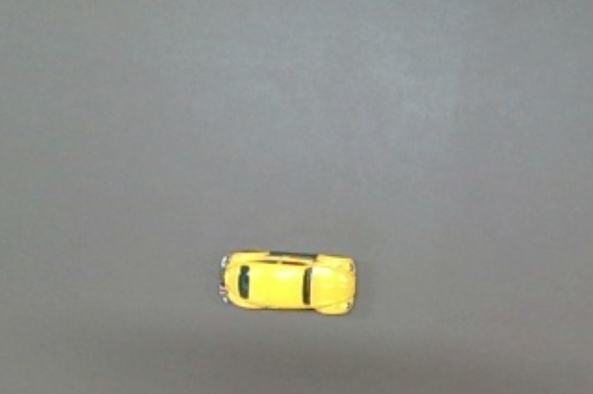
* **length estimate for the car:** 0.107 m
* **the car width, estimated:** 0.044 m
